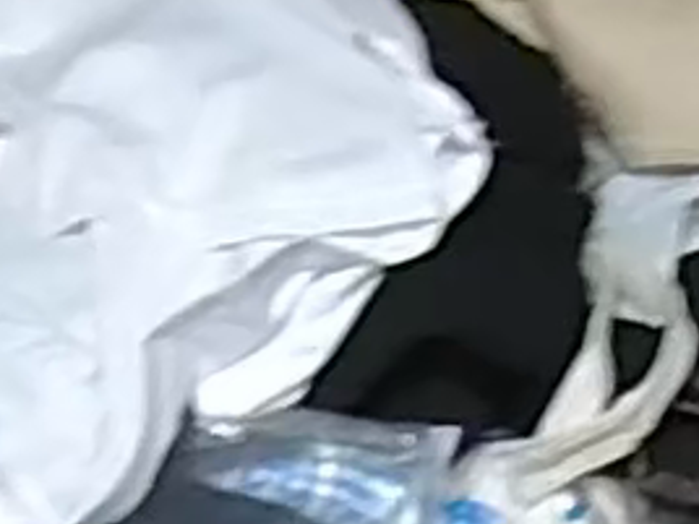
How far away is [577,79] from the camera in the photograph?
2.697 ft

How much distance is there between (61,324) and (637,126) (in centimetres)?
30.0

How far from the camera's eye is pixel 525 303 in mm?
657

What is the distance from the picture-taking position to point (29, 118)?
2.416 ft

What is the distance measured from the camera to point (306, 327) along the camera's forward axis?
0.651 metres

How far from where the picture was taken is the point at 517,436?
655mm

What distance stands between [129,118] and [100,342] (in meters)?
0.113

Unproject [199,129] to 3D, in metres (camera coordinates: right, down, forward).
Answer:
(-0.064, -0.057, 0.711)

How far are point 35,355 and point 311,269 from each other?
114 mm

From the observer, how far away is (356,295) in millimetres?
658

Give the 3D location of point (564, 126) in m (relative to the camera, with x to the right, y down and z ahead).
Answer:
(0.094, -0.059, 0.726)

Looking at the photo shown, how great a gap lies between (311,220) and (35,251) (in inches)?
4.75

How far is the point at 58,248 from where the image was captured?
69.6 centimetres

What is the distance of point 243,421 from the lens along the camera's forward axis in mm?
635

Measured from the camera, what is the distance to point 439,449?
61.7cm

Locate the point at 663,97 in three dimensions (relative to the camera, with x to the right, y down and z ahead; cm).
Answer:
(15.2, -8.0, 80.4)

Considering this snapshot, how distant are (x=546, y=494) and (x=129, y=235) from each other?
20.2 centimetres

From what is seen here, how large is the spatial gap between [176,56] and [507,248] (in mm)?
181
